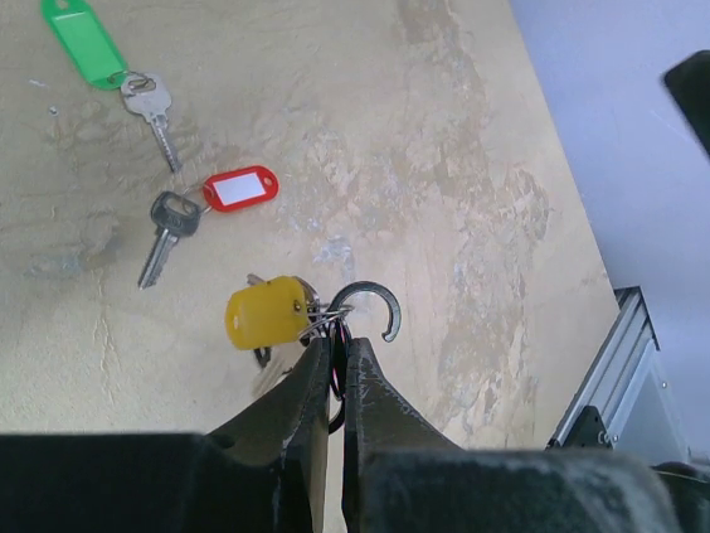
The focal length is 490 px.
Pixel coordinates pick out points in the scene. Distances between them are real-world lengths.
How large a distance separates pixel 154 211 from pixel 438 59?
0.927ft

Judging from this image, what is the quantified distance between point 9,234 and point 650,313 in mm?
674

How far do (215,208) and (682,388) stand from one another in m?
0.68

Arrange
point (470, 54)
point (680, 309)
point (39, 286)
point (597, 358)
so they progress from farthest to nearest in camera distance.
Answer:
point (680, 309)
point (597, 358)
point (470, 54)
point (39, 286)

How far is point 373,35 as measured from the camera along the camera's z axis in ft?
1.21

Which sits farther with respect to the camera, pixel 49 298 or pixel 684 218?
pixel 684 218

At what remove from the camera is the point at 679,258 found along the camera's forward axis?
1.837 ft

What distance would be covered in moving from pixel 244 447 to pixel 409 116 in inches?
13.94

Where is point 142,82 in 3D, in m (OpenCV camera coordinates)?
(-0.110, -0.095, 0.254)

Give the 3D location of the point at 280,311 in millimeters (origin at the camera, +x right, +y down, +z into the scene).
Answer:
(-23, 14, 153)

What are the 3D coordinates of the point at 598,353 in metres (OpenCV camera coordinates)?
(0.284, 0.101, 0.559)

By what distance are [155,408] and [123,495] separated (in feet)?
0.78

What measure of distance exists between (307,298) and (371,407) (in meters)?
0.07

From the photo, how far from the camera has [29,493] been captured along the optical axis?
0.100 ft

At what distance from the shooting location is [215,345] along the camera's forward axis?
26.9cm

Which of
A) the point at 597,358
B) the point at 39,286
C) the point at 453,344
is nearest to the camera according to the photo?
the point at 39,286

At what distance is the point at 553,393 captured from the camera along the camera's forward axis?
486 mm

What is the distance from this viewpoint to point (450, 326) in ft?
1.29

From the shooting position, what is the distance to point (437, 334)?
0.38 m

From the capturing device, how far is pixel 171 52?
26.8 cm

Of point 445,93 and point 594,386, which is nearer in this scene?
point 445,93

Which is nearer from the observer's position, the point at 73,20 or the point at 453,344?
the point at 73,20

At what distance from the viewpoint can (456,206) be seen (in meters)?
0.41
